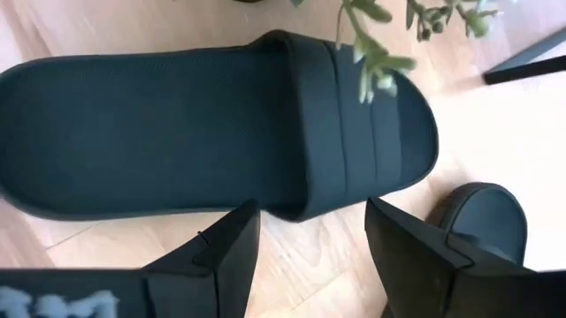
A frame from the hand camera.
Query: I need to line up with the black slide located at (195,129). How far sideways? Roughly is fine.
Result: 6 centimeters left
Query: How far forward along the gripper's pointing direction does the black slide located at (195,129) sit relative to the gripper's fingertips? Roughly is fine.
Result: 6 centimeters
